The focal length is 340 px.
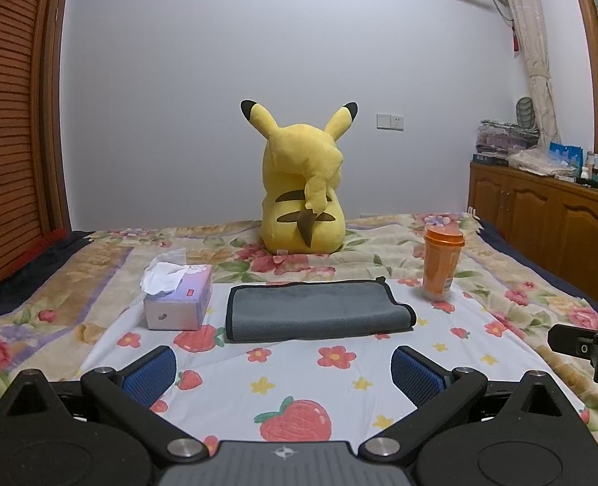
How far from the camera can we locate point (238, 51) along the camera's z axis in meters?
1.563

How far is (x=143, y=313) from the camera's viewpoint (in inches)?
20.26

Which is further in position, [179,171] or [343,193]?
[343,193]

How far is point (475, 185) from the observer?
1860 mm

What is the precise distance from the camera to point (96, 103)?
4.972 feet

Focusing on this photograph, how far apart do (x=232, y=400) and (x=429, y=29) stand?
2.148 meters

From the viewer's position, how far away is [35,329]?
42.4 centimetres

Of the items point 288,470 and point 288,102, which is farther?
point 288,102

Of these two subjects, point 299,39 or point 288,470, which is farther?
point 299,39

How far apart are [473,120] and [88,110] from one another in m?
2.283

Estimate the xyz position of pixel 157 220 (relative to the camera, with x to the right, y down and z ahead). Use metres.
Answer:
(-0.794, -0.137, 1.769)

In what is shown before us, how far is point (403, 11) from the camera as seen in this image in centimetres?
157.9

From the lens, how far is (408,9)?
1.577 metres

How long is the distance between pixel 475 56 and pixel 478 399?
229.7 cm

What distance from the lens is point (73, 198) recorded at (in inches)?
65.09

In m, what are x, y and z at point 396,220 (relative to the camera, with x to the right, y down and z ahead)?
(0.344, -0.083, 1.150)

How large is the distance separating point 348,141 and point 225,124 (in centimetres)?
67.0

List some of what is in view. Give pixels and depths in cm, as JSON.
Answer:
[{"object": "orange cup", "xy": [441, 261], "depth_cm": 56.6}, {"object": "tissue box", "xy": [180, 297], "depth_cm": 47.0}, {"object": "yellow plush toy", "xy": [305, 185], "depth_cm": 81.9}, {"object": "white flowered cloth", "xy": [305, 374], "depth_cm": 39.2}, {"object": "grey towel", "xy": [319, 312], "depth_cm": 51.4}]
